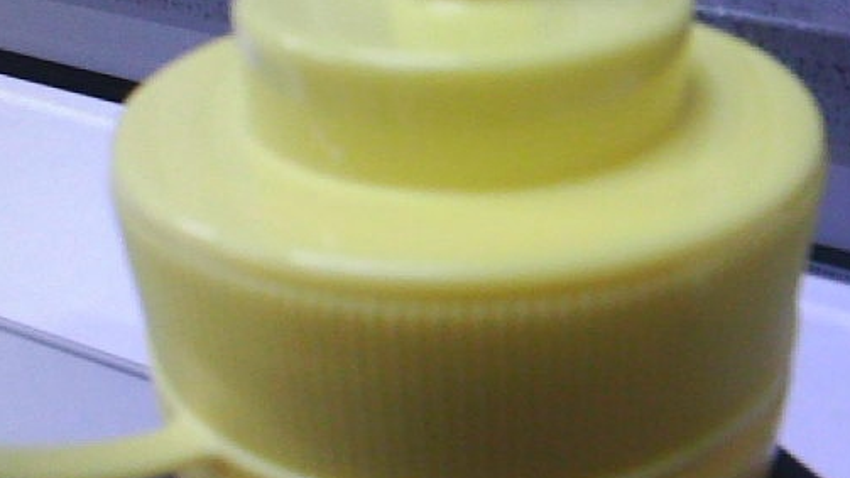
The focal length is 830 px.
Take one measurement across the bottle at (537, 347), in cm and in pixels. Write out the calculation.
Real size ~ 6.7 cm
Endpoints: (121, 118), (766, 473)
Apparent size = sqrt((766 - 121)**2 + (473 - 118)**2) = 736 px
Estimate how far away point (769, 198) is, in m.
0.063
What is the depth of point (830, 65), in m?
0.263
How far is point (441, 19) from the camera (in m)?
0.061
